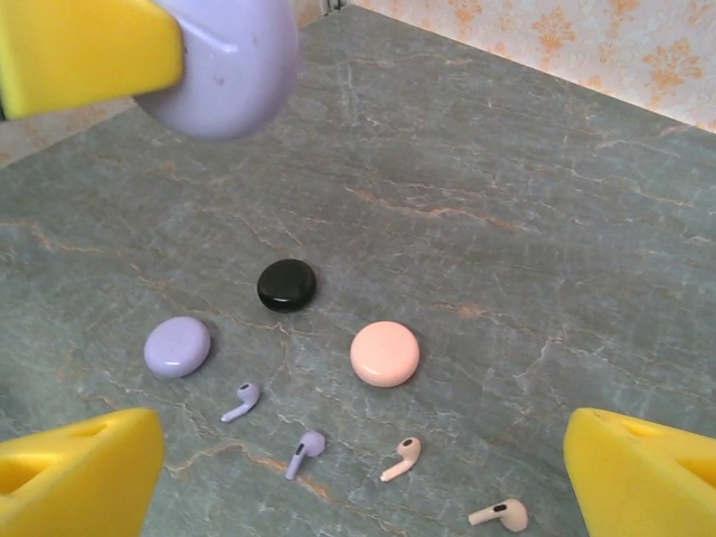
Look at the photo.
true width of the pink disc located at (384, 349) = 48 mm
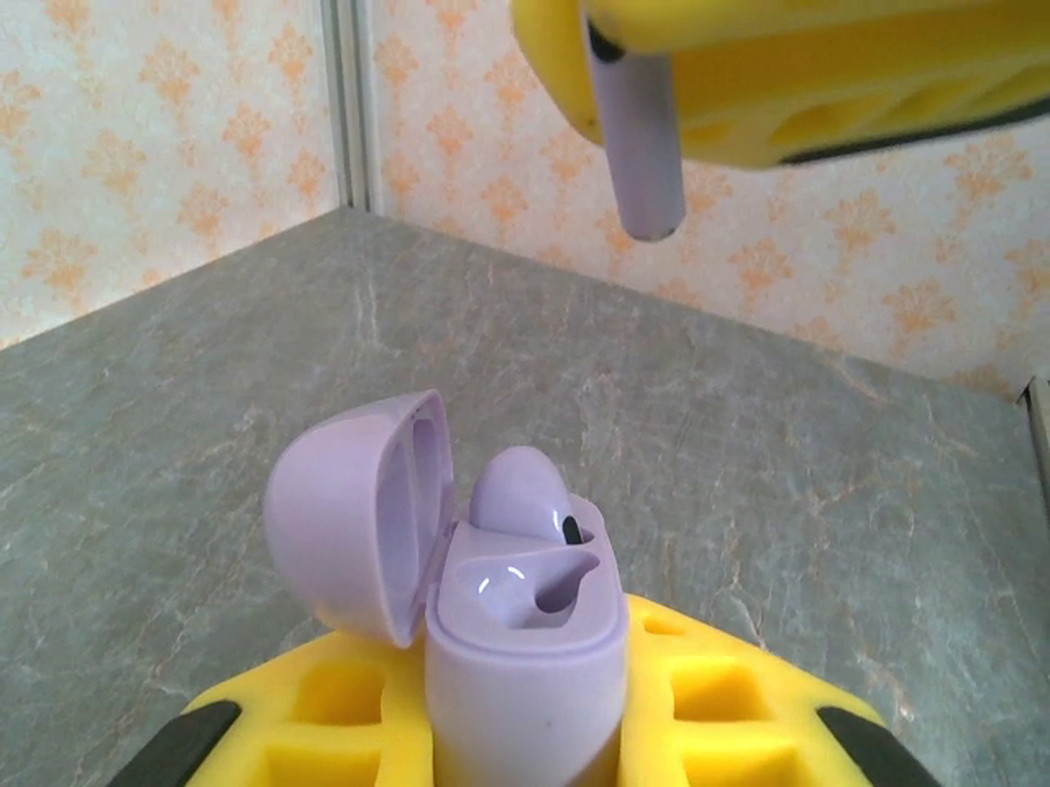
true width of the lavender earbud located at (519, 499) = 12 mm
